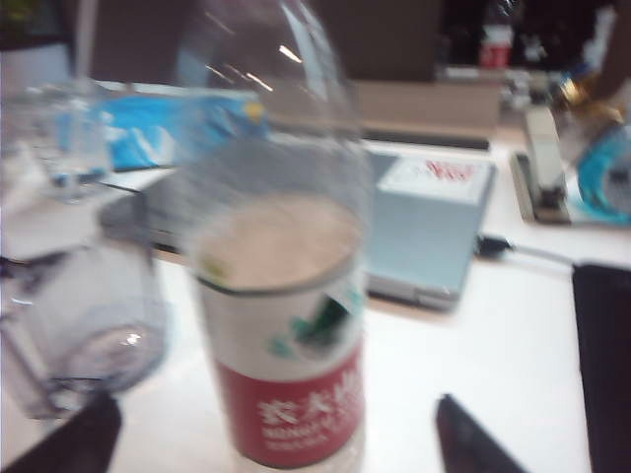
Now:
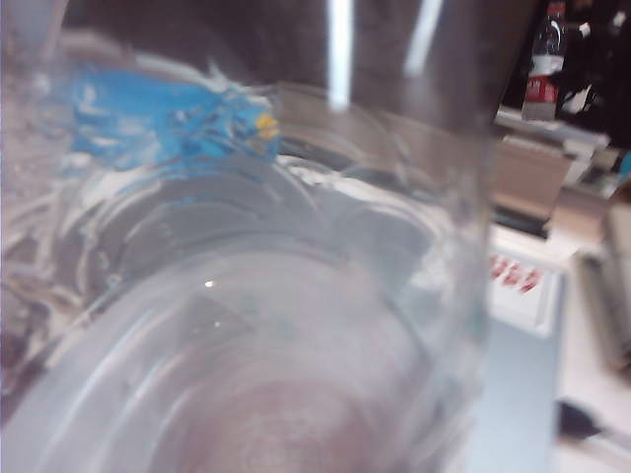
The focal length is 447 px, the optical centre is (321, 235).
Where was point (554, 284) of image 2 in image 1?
[483, 173]
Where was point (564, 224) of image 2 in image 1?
[502, 137]
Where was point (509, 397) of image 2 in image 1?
[442, 238]
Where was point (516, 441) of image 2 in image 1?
[445, 257]
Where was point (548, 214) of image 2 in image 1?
[488, 132]
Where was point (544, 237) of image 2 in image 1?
[486, 149]
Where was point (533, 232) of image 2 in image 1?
[478, 146]
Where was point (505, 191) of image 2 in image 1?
[452, 123]
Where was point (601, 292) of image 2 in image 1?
[525, 173]
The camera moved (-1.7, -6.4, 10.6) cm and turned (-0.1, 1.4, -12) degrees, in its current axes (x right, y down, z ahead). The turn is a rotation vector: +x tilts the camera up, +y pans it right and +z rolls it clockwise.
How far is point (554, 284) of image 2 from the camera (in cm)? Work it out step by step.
In image 1: (483, 173)
Lens distortion: small
Without the rotation = (483, 173) rotated by (0.1, -1.4, 12) degrees = (480, 206)
Parallax in y = 206 − 284 = -78 px
Pixels from centre = 206 − 235 = -29 px
Depth = (focal length × move down − pixels from centre × move ahead) / parallax = (447 × (-6.4) − (-29) × 10.6) / (-78) = (-2860.8 − (-307.4)) / (-78) = -2553.4 / (-78) = 32.7 cm
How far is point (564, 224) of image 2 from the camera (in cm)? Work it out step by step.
In image 1: (502, 137)
Lens distortion: small
Without the rotation = (502, 137) rotated by (0.1, -1.4, 12) degrees = (506, 175)
Parallax in x = 506 − 564 = -58 px
Pixels from centre = 506 − 321 = 185 px
Depth = (focal length × move right − pixels from centre × move ahead) / parallax = (447 × (-1.7) − 185 × 10.6) / (-58) = (-759.9 − 1961) / (-58) = -2720.9 / (-58) = 46.9 cm
